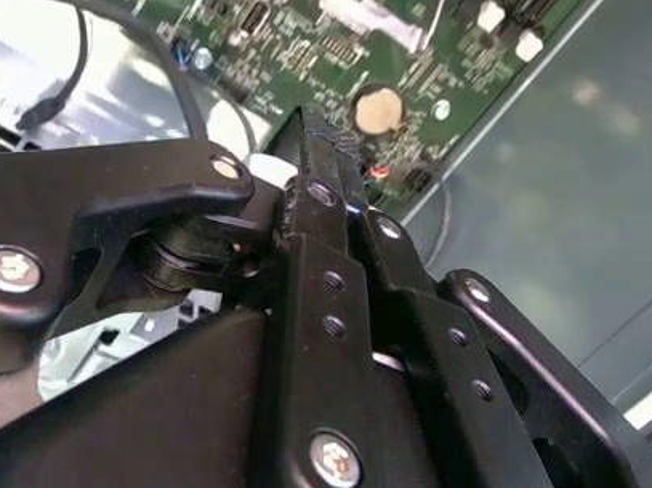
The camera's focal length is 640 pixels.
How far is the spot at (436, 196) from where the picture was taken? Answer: 28.1 cm, roughly.
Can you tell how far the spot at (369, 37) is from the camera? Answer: I'd say 24.9 cm.
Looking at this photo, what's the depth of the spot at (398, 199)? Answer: I'd say 29.2 cm.
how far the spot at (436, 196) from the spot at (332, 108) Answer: Looks like 6.0 cm.
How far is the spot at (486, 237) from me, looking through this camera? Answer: It's about 24.3 cm away.
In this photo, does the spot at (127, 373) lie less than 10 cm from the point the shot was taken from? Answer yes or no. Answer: Yes.
